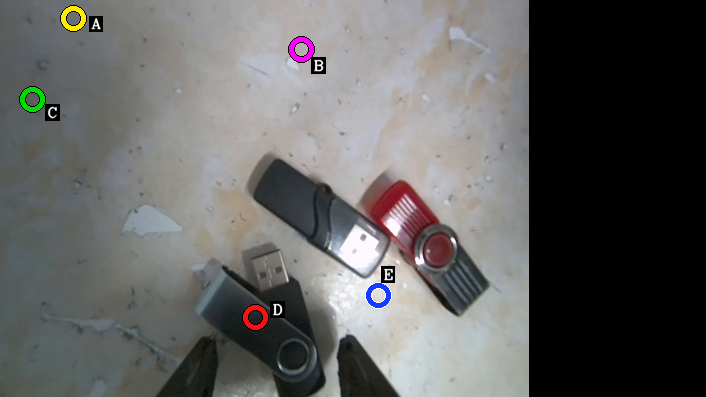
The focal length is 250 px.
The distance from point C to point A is three centimetres.
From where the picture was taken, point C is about nine centimetres away.
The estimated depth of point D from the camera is nine centimetres.
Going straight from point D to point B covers ten centimetres.
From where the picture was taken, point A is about ten centimetres away.
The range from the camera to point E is ten centimetres.
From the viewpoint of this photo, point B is ten centimetres away.
